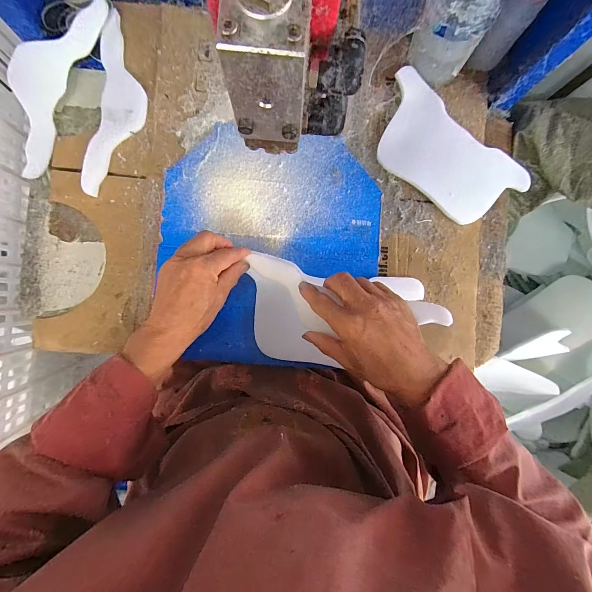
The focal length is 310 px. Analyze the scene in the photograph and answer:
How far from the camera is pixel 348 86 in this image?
14.9 cm

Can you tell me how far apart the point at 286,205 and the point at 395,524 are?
14.25 inches

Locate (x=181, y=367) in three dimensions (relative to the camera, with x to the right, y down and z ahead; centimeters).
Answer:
(-18.2, 11.3, 49.3)

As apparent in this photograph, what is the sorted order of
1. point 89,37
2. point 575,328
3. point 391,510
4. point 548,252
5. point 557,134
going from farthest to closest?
point 548,252 > point 575,328 > point 557,134 > point 89,37 > point 391,510

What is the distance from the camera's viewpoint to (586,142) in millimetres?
448

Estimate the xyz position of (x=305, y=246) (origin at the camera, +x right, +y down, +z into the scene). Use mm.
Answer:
(13, -68, 429)

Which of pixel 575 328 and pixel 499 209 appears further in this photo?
pixel 575 328

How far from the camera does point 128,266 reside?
0.41m

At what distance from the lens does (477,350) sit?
44.5 cm

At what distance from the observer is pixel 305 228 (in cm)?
42.8

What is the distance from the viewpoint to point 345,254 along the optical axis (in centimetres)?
43.0

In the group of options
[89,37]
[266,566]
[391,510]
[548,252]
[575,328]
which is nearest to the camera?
[266,566]

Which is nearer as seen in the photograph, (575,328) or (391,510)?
(391,510)

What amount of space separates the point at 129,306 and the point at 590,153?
0.68 metres

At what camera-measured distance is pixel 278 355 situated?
1.361 ft

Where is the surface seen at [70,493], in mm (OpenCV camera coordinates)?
(-188, 164, 258)

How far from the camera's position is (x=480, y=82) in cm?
45.7

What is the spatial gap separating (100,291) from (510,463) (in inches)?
19.30

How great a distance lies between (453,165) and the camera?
44.8 centimetres

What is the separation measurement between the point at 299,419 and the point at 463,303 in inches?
11.03

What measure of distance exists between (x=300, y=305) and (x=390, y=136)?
11.26 inches

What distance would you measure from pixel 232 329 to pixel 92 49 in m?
0.43
